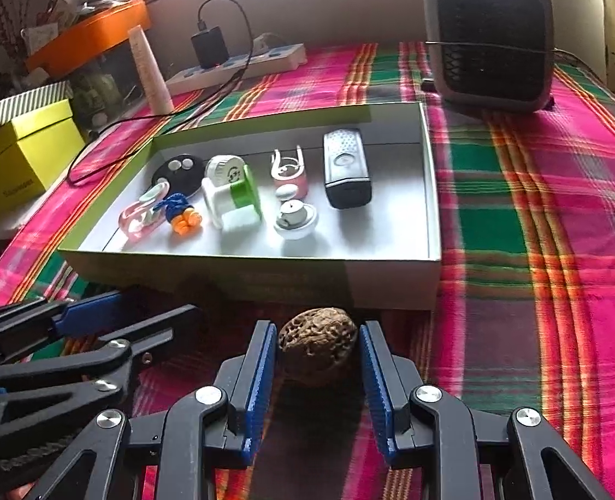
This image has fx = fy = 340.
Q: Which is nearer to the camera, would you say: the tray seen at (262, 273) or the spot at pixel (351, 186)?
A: tray seen at (262, 273)
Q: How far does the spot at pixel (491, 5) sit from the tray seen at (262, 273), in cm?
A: 27
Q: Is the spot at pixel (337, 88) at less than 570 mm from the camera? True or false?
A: true
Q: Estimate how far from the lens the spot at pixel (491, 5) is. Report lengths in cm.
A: 19
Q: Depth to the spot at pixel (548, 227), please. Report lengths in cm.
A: 16
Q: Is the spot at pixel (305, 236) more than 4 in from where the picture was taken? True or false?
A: true
